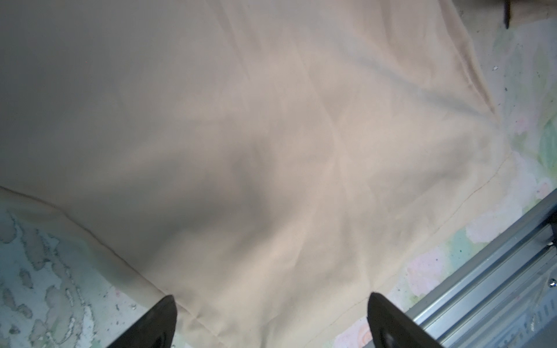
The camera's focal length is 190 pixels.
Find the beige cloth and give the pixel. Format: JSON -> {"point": [271, 135]}
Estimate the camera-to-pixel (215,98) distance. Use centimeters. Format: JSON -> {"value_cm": 13.0}
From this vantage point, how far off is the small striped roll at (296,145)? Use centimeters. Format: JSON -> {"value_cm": null}
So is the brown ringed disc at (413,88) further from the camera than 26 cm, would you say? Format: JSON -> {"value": null}
